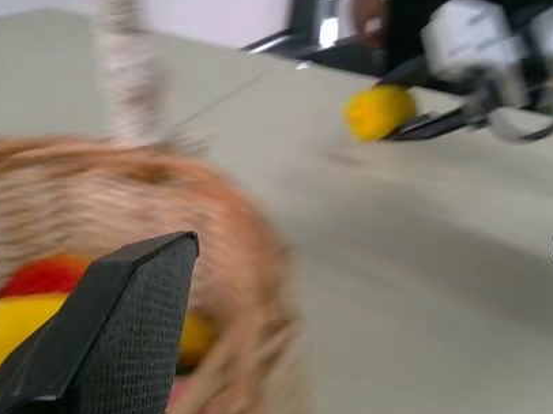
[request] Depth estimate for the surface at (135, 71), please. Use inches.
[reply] 8.1
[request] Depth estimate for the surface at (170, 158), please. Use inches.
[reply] 8.6
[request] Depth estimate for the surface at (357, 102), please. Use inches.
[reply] 17.6
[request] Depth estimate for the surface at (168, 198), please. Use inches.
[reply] 8.9
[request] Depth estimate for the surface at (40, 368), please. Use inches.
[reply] 2.5
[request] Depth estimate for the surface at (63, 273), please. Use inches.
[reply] 9.3
